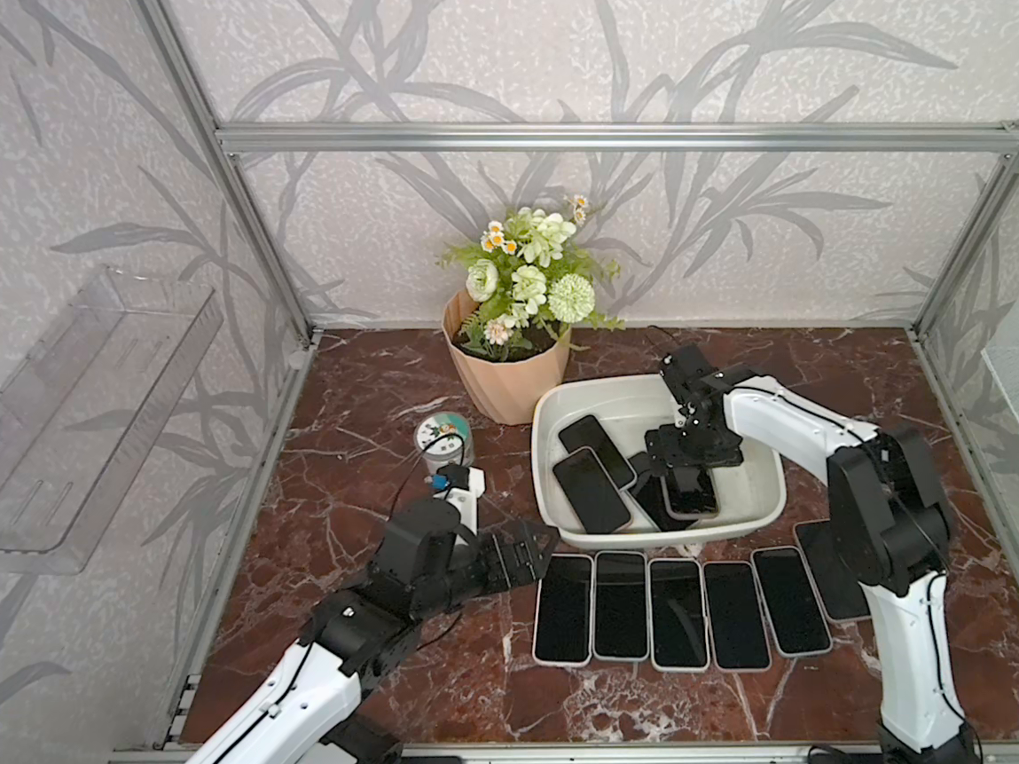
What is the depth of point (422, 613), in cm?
62.6
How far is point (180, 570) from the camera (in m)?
0.91
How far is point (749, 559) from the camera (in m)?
0.93
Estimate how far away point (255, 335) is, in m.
1.12
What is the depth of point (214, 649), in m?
0.86
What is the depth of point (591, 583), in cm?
90.0
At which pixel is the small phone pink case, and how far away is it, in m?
(701, 508), 0.949 m
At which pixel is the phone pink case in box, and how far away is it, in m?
(729, 592), 0.896 m
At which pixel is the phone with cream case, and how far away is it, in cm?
(673, 578), 92.9 cm
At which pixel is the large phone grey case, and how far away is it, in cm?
(787, 593), 89.6 cm
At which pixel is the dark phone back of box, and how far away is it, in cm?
(587, 431), 107.4 cm
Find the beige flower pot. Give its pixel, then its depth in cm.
(519, 390), 98.8 cm
